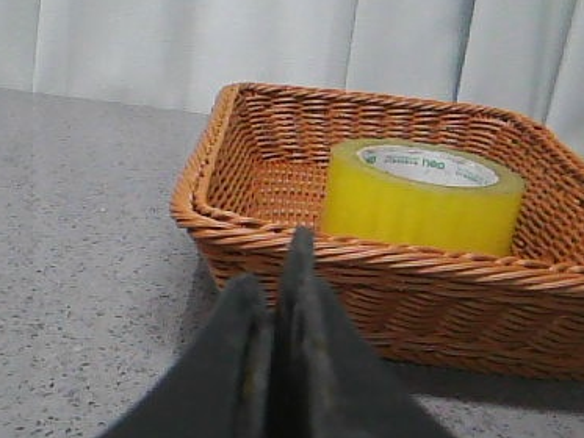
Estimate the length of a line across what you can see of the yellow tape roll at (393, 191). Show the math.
True span ≈ 10.4 cm
Opposite edges: (328, 181), (518, 210)
Apparent span = √((518 − 328)² + (210 − 181)²) = 192 px
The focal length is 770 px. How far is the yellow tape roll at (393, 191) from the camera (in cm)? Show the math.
Distance from the camera = focal length × true span / apparent span = 770 × 10.4 / 192 = 41.7 cm
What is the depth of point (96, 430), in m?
0.28
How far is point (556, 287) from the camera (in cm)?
29.7
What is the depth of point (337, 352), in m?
0.09
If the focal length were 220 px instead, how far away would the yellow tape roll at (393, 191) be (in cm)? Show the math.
Distance from the camera = focal length × true span / apparent span = 220 × 10.4 / 192 = 11.9 cm
